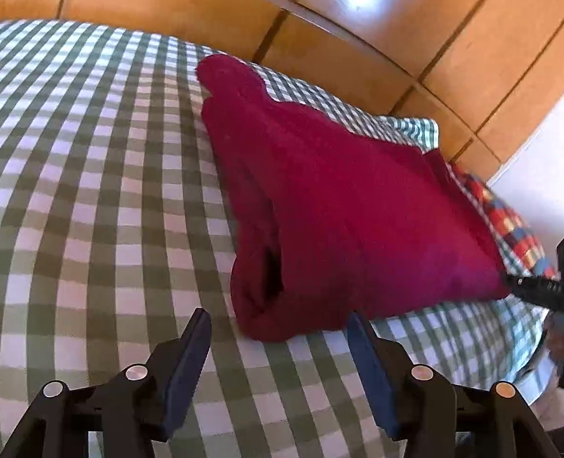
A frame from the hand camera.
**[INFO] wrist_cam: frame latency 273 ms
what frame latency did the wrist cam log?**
The logged frame latency is 273 ms.

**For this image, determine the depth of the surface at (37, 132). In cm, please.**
14.8

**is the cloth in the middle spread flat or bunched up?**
loosely folded and bunched up

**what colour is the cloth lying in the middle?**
It's a dark maroon red.

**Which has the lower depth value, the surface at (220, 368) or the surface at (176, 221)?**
surface at (220, 368)

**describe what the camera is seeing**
A piece of cloth lies bunched on a surface covered with striped fabric, with wood behind it, black gripper fingers at the bottom and another dark gripper at the right edge.

